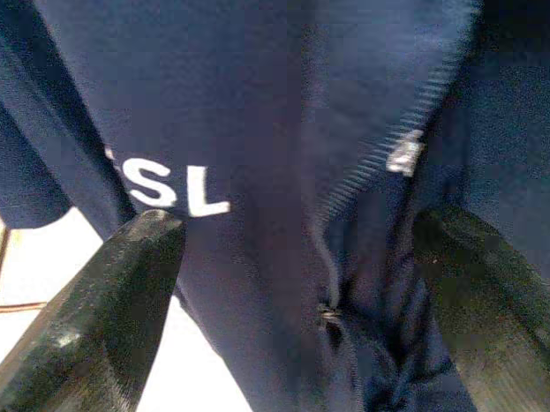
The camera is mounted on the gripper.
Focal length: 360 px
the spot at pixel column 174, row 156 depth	9cm
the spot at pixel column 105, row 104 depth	8cm
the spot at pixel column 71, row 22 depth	7cm
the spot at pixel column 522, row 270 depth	7cm
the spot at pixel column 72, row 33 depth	7cm
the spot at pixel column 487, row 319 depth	7cm
